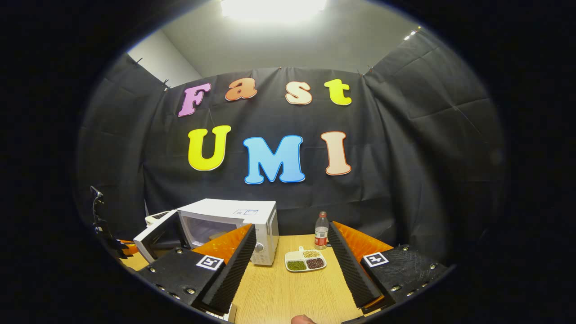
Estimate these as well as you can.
### Can you estimate how far the point at <253, 137> is from the point at <384, 237>? Report lengths in inches. Digits only.
44

### Which object lies further away from the lens, the point at <253, 137> or the point at <286, 246>?
point at <253, 137>

### How far into the scene is the point at <381, 103>, counting from the camera? Report lengths in inches. Digits only.
30

### How far off is the point at <240, 74> from whoever took this picture? Report lengths in inches. Digits only.
35

### How far back from the lens is the point at <325, 141>? Report lengths in inches. Digits only.
33

